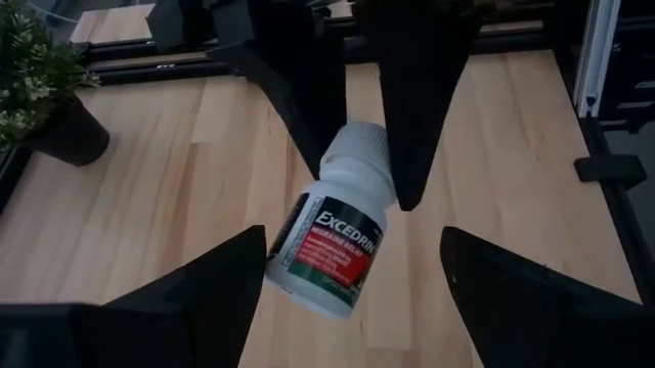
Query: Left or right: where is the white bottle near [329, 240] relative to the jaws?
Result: From what I can see, left.
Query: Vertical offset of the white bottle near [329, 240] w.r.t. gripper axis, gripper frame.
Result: You need 0.002 metres up.
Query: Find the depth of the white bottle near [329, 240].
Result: The camera is 0.108 metres from the white bottle near [329, 240].
